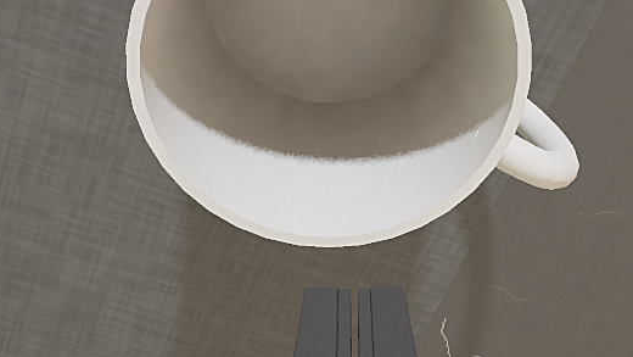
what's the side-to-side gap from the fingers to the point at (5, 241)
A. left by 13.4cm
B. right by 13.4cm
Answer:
A.
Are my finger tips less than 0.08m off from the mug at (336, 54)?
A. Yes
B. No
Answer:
B.
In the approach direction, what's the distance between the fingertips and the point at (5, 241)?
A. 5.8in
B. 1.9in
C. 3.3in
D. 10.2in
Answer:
A.
